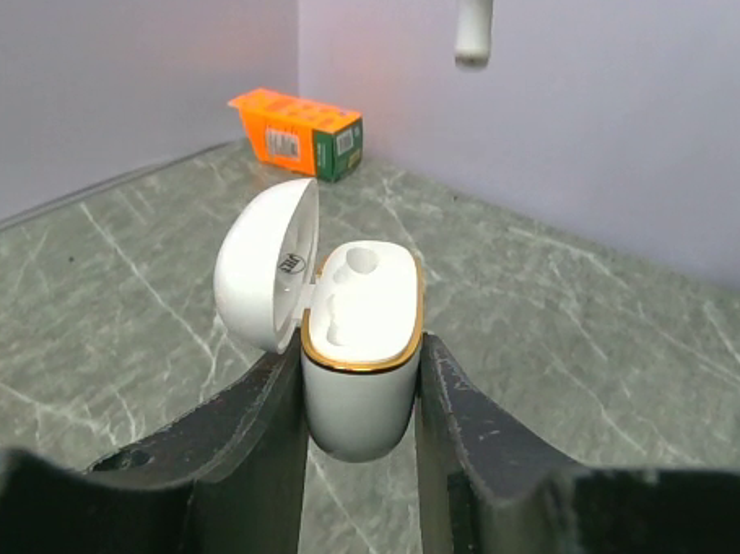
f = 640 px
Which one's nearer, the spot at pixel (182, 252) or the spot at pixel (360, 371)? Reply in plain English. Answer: The spot at pixel (360, 371) is closer to the camera.
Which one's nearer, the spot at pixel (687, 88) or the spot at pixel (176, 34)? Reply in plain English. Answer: The spot at pixel (687, 88) is closer to the camera.
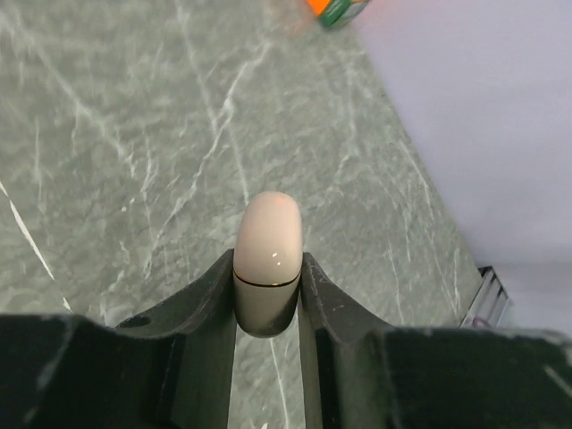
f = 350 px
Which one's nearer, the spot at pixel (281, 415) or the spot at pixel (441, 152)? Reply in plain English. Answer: The spot at pixel (281, 415) is closer to the camera.
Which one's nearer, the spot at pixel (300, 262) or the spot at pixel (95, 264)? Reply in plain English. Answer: The spot at pixel (300, 262) is closer to the camera.
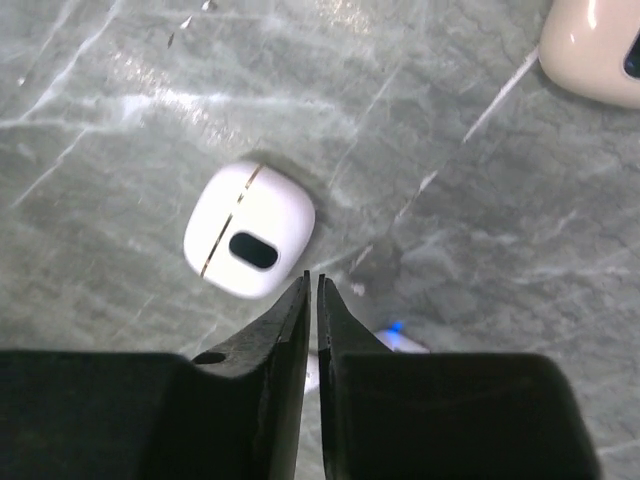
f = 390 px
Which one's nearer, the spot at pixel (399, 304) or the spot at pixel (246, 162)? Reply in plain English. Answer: The spot at pixel (246, 162) is closer to the camera.
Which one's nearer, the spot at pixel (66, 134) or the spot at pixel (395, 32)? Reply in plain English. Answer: The spot at pixel (395, 32) is closer to the camera.
